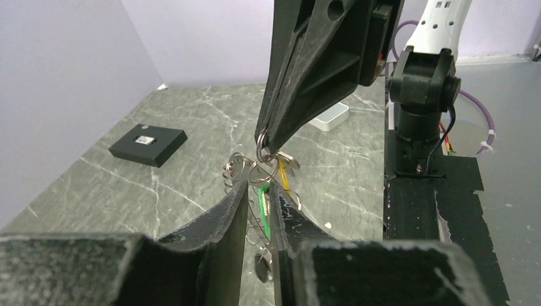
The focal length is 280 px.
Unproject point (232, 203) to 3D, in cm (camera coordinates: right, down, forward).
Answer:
(-1.5, 1.9, 10.9)

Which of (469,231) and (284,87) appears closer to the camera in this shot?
(284,87)

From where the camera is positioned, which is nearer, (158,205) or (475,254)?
(475,254)

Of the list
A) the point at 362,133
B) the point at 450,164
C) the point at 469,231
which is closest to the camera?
the point at 469,231

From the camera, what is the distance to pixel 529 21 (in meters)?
0.556

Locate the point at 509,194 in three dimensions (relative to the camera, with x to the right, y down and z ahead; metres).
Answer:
(0.318, 0.052, 0.361)

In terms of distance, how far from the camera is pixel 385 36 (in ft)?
0.540

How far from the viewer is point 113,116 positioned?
771mm

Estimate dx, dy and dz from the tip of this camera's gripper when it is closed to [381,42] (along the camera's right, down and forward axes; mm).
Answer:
(72, -84, 13)

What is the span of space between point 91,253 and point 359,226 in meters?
0.385

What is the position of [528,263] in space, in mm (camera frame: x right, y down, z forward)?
(282, 119, 298)

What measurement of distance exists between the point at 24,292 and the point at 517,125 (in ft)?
1.972

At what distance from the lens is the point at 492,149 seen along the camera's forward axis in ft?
1.375

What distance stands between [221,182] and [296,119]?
36.2 centimetres

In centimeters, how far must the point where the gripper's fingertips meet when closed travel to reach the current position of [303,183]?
31.7

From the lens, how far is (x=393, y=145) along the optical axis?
46.8cm

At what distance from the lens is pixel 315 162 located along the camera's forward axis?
49.0 cm

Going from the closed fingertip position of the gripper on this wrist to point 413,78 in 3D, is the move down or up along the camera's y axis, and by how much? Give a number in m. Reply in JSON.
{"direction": "up", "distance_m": 0.122}

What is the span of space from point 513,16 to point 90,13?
3.169 ft

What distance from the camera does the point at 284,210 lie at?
0.101m

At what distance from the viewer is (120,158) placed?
0.637m

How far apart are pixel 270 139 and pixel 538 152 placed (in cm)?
46.0

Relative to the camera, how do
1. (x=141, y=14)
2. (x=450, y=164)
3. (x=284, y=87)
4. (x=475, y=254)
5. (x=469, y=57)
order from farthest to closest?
(x=141, y=14)
(x=469, y=57)
(x=450, y=164)
(x=475, y=254)
(x=284, y=87)

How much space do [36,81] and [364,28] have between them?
0.718 metres

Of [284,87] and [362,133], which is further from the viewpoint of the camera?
[362,133]

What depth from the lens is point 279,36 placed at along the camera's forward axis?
0.492ft

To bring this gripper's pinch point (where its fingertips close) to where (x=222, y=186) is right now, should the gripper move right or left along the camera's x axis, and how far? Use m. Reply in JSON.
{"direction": "left", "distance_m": 0.079}
